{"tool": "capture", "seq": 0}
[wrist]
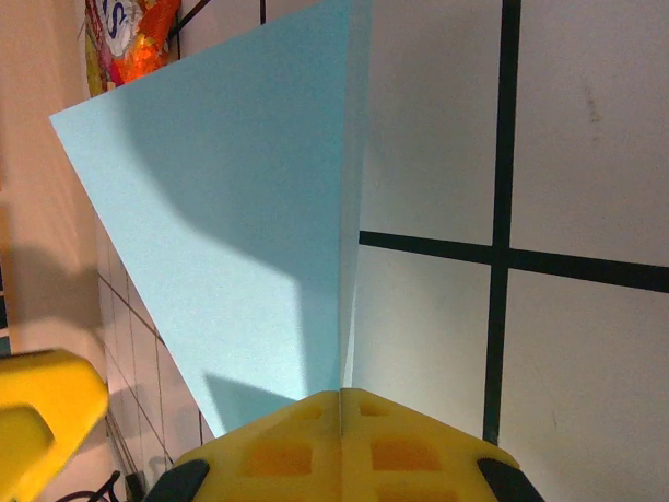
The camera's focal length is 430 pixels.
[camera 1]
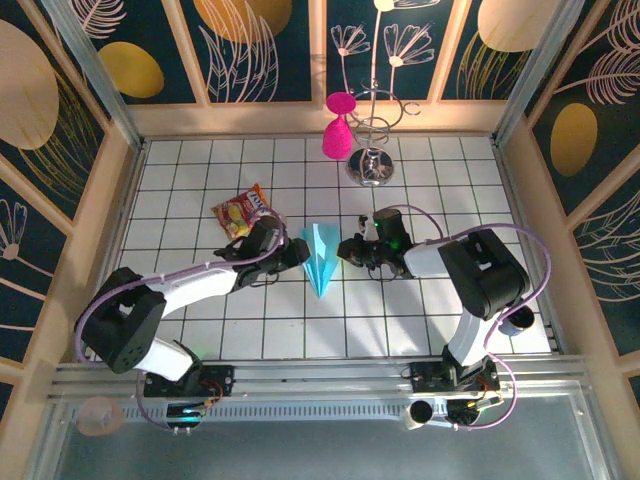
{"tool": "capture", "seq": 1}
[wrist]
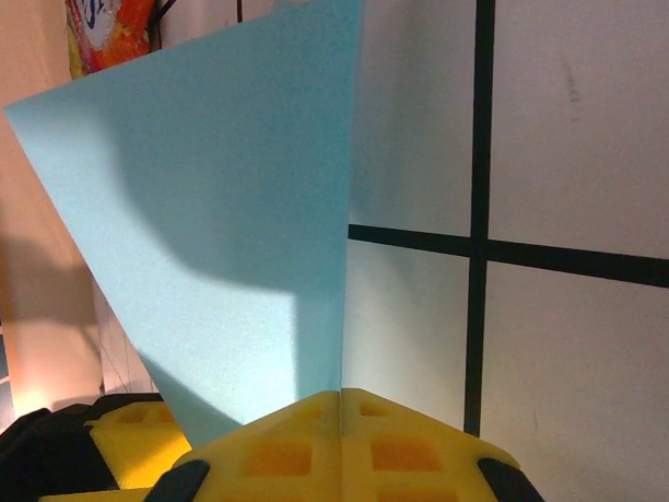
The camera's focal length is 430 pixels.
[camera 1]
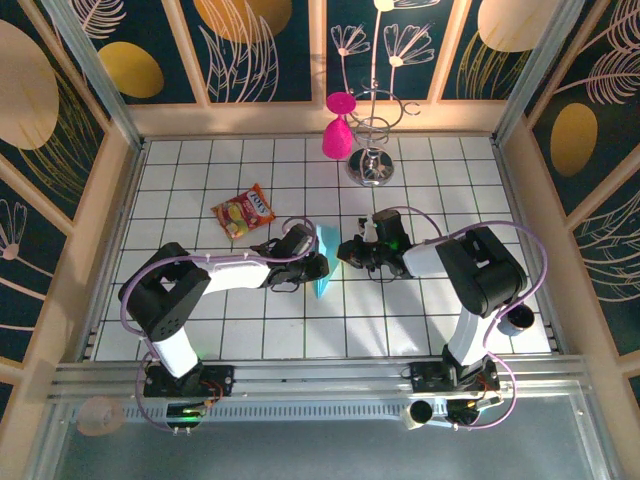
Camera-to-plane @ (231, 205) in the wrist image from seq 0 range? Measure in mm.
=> 107 mm.
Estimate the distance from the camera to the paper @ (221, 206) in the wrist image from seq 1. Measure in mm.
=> 116 mm.
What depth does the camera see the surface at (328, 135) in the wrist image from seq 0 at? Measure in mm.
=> 101 mm.
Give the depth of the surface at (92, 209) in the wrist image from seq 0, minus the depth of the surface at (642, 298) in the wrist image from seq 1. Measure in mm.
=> 568 mm.
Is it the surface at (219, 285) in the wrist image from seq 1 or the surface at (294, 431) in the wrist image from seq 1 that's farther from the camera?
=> The surface at (219, 285) in the wrist image from seq 1.
